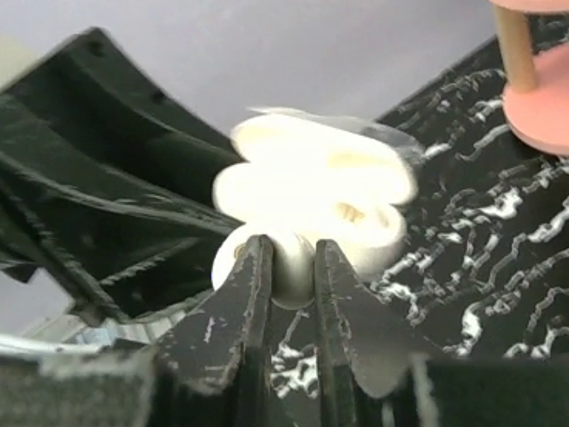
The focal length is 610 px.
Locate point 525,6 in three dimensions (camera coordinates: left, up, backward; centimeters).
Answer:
(-20.6, 17.7, -49.9)

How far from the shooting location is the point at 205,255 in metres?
0.223

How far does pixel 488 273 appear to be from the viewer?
55.9 centimetres

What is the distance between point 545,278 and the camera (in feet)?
1.741

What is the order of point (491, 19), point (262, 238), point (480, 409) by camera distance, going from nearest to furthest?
point (480, 409), point (262, 238), point (491, 19)

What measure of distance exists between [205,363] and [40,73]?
0.192m

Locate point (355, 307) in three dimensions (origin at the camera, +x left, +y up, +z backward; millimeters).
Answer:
(-12, -15, -100)

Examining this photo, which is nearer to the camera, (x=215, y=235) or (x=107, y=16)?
(x=215, y=235)

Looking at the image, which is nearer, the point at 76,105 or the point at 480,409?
the point at 480,409

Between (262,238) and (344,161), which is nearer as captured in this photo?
(262,238)

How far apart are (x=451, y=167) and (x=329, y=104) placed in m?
0.199

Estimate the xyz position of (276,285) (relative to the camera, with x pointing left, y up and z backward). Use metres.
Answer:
(0.002, -0.017, -0.149)

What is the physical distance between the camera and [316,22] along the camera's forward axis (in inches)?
28.63

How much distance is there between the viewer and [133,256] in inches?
9.22

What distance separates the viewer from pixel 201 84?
707 millimetres

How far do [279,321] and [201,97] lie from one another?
0.280m

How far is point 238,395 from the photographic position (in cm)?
7.1

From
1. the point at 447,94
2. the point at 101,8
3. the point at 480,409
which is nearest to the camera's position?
the point at 480,409

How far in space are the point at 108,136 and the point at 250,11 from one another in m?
0.487

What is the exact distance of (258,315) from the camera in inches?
3.92

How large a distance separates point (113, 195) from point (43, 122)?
46 mm

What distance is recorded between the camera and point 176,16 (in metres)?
0.656

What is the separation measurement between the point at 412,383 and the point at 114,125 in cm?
21.9
